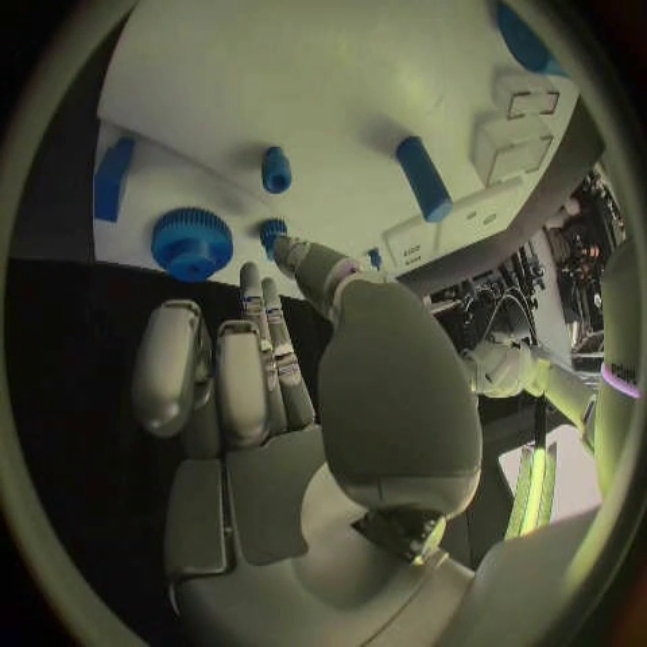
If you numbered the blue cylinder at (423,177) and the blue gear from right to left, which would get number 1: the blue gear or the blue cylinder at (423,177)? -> The blue cylinder.
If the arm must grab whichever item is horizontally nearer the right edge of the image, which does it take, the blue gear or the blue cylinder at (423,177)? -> The blue cylinder.
